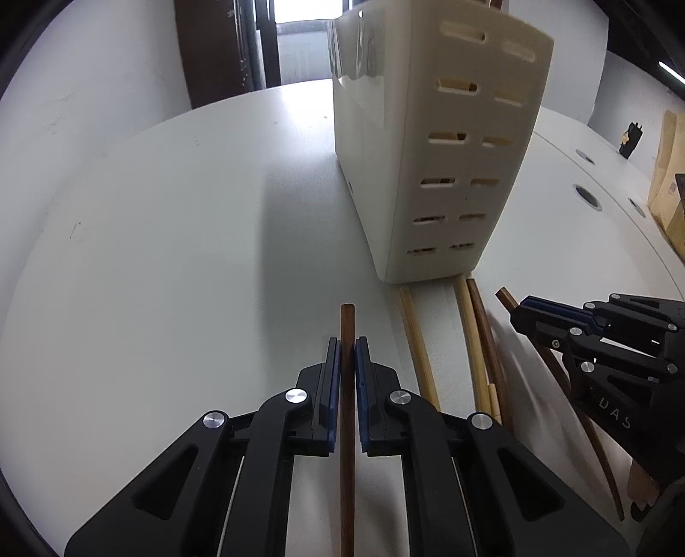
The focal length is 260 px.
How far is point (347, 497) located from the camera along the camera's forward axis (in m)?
0.089

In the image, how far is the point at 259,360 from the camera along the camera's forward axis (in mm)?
137

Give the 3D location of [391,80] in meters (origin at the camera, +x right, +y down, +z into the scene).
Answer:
(0.016, -0.075, 0.075)

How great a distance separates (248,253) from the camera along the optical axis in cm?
18.6

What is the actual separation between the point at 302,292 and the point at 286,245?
0.148ft

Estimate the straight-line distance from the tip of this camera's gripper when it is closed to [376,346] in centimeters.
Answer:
2.1

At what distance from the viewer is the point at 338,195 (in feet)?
0.741

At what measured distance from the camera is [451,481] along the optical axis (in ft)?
0.142

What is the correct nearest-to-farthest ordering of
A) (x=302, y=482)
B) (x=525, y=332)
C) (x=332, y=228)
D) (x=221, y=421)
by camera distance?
1. (x=221, y=421)
2. (x=302, y=482)
3. (x=525, y=332)
4. (x=332, y=228)

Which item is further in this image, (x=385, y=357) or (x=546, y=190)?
(x=546, y=190)

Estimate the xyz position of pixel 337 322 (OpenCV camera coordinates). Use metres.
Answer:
(-0.006, 0.023, 0.152)

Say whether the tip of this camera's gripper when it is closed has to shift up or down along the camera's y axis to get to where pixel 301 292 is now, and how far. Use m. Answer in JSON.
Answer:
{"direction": "up", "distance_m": 0.029}

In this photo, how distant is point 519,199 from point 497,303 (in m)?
0.159

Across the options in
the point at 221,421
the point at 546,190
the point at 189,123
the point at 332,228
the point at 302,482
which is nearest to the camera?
the point at 221,421

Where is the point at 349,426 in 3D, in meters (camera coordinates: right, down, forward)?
(0.001, 0.064, 0.106)

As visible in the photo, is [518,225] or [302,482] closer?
[302,482]

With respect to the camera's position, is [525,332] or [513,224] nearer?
[525,332]

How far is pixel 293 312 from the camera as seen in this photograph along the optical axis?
0.156 m

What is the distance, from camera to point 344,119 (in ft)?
0.578

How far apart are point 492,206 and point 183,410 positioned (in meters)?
0.206

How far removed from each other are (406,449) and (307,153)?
0.979 ft

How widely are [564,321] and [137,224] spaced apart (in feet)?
1.216

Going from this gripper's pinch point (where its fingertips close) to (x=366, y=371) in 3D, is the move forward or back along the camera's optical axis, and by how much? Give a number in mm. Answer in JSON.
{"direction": "back", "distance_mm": 38}

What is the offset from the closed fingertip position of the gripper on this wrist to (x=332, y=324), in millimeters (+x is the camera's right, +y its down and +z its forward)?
(-8, -11, 21)

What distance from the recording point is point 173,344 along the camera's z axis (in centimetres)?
14.0

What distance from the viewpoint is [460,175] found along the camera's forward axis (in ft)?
0.340

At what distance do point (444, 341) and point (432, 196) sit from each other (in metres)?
0.082
